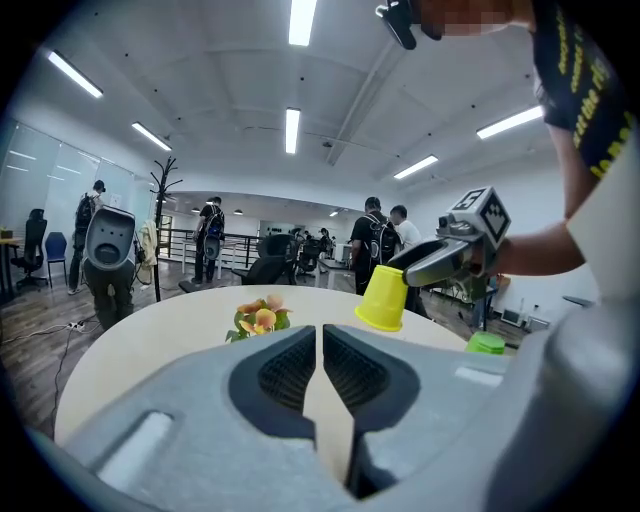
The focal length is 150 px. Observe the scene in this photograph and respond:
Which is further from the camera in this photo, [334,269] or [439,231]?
[334,269]

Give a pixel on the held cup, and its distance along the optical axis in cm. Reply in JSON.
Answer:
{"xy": [381, 297], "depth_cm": 17.4}

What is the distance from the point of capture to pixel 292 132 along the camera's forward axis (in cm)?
213.4

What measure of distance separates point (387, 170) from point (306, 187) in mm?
2441

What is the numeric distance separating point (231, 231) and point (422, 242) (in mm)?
5116

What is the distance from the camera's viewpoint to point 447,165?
9.342 feet

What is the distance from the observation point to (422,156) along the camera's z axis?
287.5cm

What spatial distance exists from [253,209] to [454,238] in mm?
5003

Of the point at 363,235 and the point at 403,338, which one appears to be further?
the point at 363,235

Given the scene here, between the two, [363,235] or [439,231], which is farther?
[363,235]

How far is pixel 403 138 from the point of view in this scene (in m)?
2.623

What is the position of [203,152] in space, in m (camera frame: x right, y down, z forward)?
(-3.289, -2.829, 3.205)

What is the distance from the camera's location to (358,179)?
13.948 ft

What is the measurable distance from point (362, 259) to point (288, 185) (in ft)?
10.923

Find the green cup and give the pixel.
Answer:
(486, 343)

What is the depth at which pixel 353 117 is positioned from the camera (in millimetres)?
2297

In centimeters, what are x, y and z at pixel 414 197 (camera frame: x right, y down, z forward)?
(310.2, -177.0, 429.6)

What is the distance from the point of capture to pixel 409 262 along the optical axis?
0.235 m

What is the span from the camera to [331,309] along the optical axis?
0.572 metres
